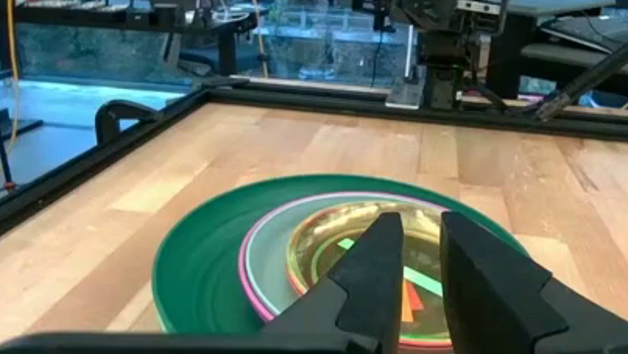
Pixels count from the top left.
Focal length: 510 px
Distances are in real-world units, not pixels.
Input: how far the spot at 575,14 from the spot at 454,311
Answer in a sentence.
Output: The spot at 575,14 and the spot at 454,311 are 126 centimetres apart.
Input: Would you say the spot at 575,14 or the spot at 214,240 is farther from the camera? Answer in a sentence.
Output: Depth comparison of the spot at 575,14 and the spot at 214,240: the farther is the spot at 575,14.
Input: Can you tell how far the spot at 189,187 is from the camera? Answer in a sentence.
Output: The distance between the lens and the spot at 189,187 is 54 centimetres.
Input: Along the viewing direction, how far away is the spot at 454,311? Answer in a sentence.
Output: The spot at 454,311 is at a depth of 9 centimetres.
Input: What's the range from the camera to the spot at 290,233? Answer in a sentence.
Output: The camera is separated from the spot at 290,233 by 37 centimetres.
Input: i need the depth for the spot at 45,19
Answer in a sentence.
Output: Looking through the camera, the spot at 45,19 is about 211 centimetres away.
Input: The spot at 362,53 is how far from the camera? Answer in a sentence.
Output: From the viewpoint of this photo, the spot at 362,53 is 348 centimetres away.
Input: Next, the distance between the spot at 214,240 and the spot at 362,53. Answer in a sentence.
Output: The distance from the spot at 214,240 to the spot at 362,53 is 325 centimetres.
